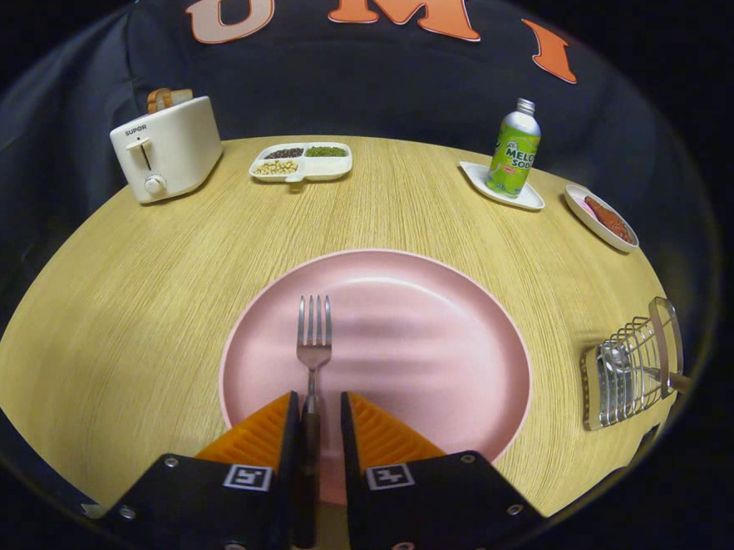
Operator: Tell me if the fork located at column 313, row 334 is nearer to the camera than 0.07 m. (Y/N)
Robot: N
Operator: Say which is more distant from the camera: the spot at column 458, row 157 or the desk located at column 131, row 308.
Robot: The spot at column 458, row 157 sits farther back.
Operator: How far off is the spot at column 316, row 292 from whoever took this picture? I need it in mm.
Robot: I'd estimate 196 mm.
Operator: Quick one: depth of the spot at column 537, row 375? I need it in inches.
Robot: The spot at column 537, row 375 sits about 6.7 in away.
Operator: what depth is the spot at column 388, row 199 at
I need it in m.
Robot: Approximately 0.325 m.
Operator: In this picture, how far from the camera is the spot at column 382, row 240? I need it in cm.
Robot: Somewhere near 26.5 cm.
